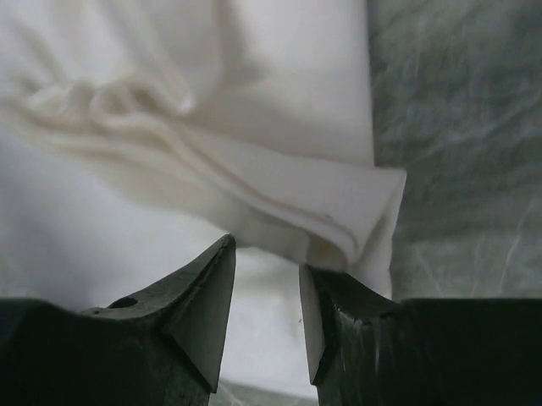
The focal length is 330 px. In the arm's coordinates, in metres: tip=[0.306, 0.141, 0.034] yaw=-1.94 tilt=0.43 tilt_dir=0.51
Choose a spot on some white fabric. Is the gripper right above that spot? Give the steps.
White fabric: at (134, 88)
Going straight down, the gripper lands at: (266, 242)
Error right in the picture ≈ -0.050 m
Error up in the picture ≈ 0.065 m
Picture right, in the arm's axes = (cos(yaw), sin(yaw)) = (cos(-1.94), sin(-1.94)) = (-0.361, -0.933)
Picture up, in the arm's axes = (-sin(yaw), cos(yaw)) = (0.933, -0.361)
Move = error right * picture right + error up * picture up = -0.050 * (-0.361, -0.933) + 0.065 * (0.933, -0.361) = (0.079, 0.023) m
Target = tip + move = (0.306, 0.141) + (0.079, 0.023) = (0.385, 0.164) m
Length of the move = sqrt(0.079^2 + 0.023^2) = 0.082 m
Lined up (within 0.02 m)? 0.082 >= 0.02, so no
